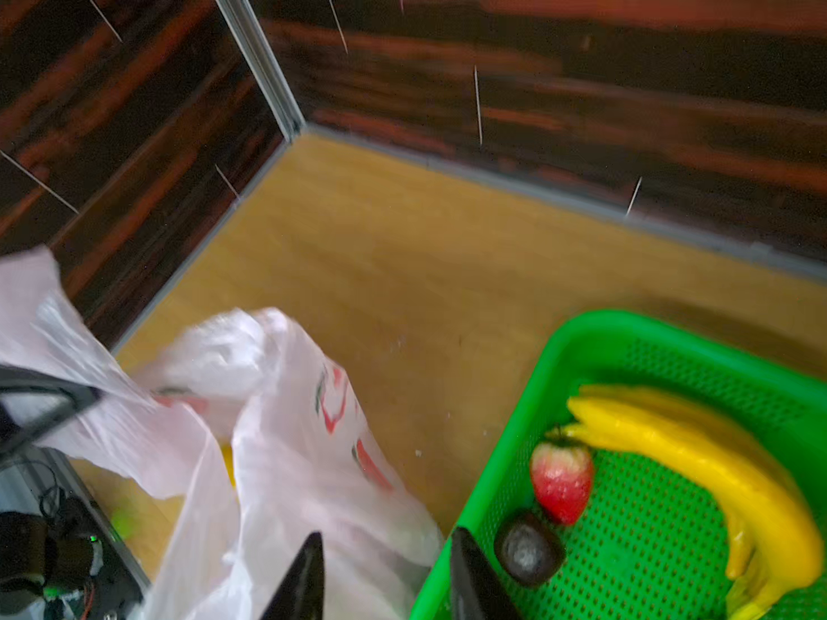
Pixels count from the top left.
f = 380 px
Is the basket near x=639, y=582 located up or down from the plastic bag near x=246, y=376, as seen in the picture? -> Down.
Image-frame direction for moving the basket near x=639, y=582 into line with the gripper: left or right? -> Left.
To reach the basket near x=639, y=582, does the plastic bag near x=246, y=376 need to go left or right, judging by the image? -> Right.
